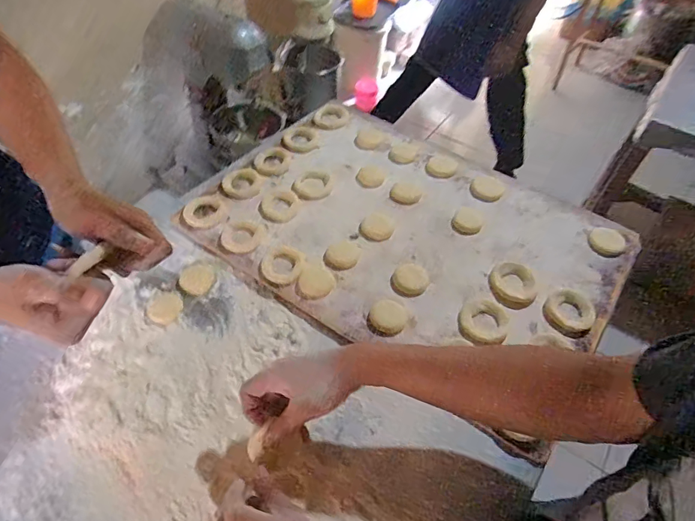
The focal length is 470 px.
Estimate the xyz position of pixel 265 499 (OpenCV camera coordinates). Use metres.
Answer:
(-0.076, 0.221, 0.433)

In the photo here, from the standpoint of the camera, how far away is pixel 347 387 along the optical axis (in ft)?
1.504

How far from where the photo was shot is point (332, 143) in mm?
850

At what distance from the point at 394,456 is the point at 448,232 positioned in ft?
1.169

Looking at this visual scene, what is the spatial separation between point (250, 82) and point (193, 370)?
1567 millimetres

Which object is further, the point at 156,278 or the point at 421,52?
the point at 421,52

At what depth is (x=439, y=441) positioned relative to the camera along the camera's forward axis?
1.742 ft

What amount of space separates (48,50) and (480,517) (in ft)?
6.182

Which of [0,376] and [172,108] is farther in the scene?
[172,108]

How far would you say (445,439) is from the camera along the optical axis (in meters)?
0.532

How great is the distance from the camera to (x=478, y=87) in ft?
6.781

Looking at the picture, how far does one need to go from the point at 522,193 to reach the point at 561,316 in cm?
24.9

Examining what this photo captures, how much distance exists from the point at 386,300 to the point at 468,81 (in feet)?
5.720

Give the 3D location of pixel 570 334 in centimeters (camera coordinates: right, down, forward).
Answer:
(29.6, 9.8, 62.2)

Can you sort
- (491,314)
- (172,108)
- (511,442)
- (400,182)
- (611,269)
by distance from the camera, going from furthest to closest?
(172,108)
(400,182)
(611,269)
(491,314)
(511,442)

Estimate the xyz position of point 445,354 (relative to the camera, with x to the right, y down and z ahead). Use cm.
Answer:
(9.8, 9.4, 47.0)

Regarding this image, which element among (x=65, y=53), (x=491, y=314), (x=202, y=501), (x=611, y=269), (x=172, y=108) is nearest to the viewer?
(x=202, y=501)

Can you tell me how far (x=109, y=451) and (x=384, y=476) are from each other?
29.6 centimetres

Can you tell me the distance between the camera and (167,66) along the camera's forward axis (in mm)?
1725

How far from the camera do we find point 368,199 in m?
0.768

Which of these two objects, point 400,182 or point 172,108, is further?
point 172,108

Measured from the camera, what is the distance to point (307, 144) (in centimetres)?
85.4

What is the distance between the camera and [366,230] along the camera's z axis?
72.7 cm
